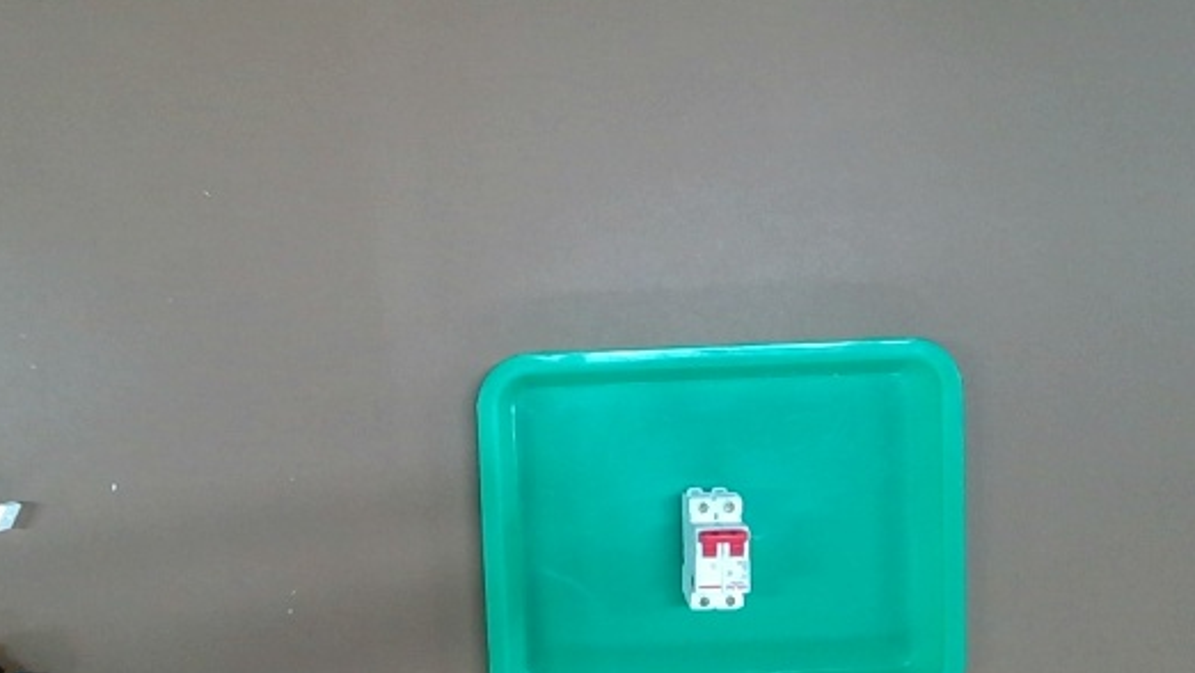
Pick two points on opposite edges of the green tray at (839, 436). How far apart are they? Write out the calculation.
Real size ≈ 33.2 cm
Edge pixels: (485, 544), (963, 524)
Apparent size = √((963 − 485)² + (544 − 524)²) = 478 px
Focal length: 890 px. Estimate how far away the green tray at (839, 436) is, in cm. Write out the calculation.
Depth = focal length × real size ÷ apparent size = 890 × 33.2 ÷ 478 = 61.8 cm
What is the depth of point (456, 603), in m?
0.64
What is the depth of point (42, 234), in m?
0.64
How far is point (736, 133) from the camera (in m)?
0.61
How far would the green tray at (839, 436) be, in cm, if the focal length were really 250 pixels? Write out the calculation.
Depth = focal length × real size ÷ apparent size = 250 × 33.2 ÷ 478 = 17.4 cm
